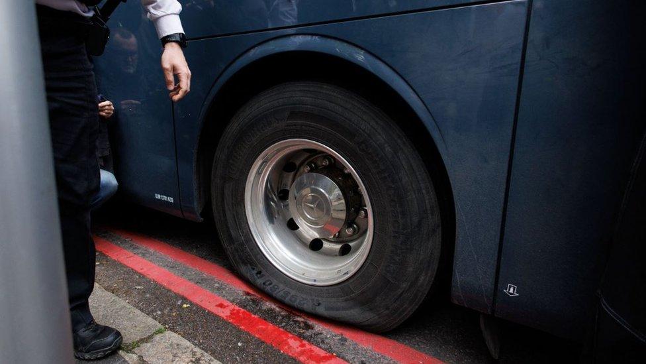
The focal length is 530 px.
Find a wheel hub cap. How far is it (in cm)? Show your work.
Position in the image: (318, 204)
Edges: (301, 176), (334, 233)
Apparent size = √((334 − 301)² + (233 − 176)²) = 66 px
True size ≈ 26.3 cm
Depth = focal length × true size / apparent size = 530 × 26.3 / 66 = 211.2 cm
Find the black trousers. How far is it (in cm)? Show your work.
Position in the image: (72, 146)
Edges: (64, 14), (83, 324)
Apparent size = √((83 − 64)² + (324 − 14)²) = 311 px
True size ≈ 101.8 cm
Depth = focal length × true size / apparent size = 530 × 101.8 / 311 = 173.5 cm
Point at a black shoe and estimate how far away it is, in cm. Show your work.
Position in the image: (96, 341)
Edges: (74, 346), (121, 336)
Apparent size = √((121 − 74)² + (346 − 336)²) = 48 px
True size ≈ 16.8 cm
Depth = focal length × true size / apparent size = 530 × 16.8 / 48 = 185.5 cm
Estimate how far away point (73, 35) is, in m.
1.69
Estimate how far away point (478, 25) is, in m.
1.52
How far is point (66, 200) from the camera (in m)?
1.74
